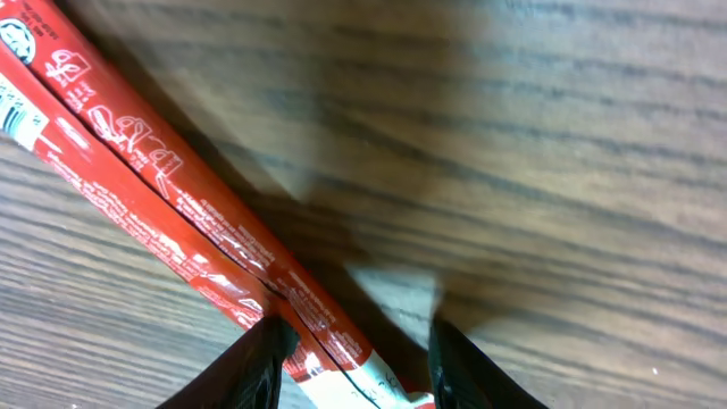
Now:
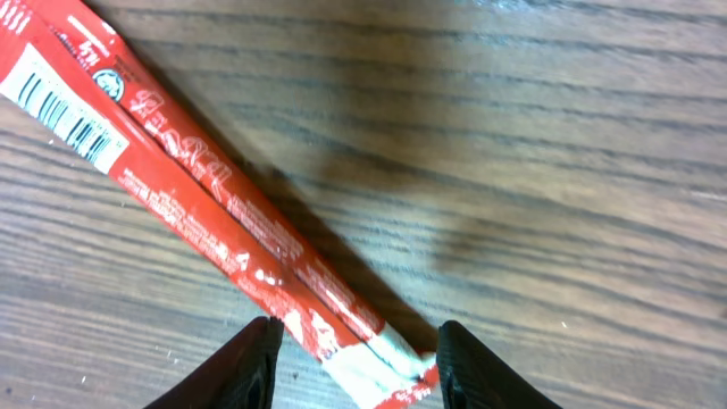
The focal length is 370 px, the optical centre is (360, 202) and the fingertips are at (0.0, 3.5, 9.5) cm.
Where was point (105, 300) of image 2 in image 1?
[102, 319]
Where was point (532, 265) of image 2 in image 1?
[625, 300]
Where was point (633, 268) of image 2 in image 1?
out of view
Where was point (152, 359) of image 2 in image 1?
[155, 387]
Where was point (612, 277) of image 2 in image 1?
[723, 319]
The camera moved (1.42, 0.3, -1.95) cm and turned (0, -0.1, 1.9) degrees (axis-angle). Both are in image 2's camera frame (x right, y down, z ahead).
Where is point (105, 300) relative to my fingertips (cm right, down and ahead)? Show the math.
Match in image 1: (102, 319)
Lens distortion: small
Without the rotation = (102, 319) rotated by (0, 0.1, -1.9) degrees = (107, 327)
Shift in y = 327 - 300 = 27 px
Pixels from centre = 327 - 202 = 125 px
Depth = (focal length * move down - pixels from centre * move ahead) / shift = (370 * 0.3 - 125 * (-1.95)) / 27 = (111 - (-243.75)) / 27 = 354.75 / 27 = 13.1 cm
Right of the camera ≈ -9.2 cm
Down from the camera ≈ 3.5 cm
From the fingertips = (right, down, depth) - fingertips = (-9.2, 3.5, 13.1) - (0.0, 3.5, 9.5) = (-9.2, 0.0, 3.6) cm
Would the fingertips close on that exact spot? no
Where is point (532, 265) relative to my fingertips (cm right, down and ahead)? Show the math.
Match in image 1: (625, 300)
Lens distortion: small
Without the rotation = (625, 300) rotated by (0, 0.1, -1.9) degrees = (629, 291)
Shift in x = 629 - 532 = 97 px
Pixels from centre = 629 - 360 = 269 px
Depth = (focal length * move right - pixels from centre * move ahead) / shift = (370 * 1.42 - 269 * (-1.95)) / 97 = (525.4 - (-524.55)) / 97 = 1049.95 / 97 = 10.8 cm
Right of the camera = (x - centre x) * depth / focal length = (532 - 360) * 10.8 / 370 = 5.0 cm
Down from the camera = (y - centre y) * depth / focal length = (265 - 202) * 10.8 / 370 = 1.8 cm
From the fingertips = (right, down, depth) - fingertips = (5.0, 1.8, 10.8) - (0.0, 3.5, 9.5) = (5.0, -1.7, 1.3) cm
Would the fingertips close on that exact spot? no
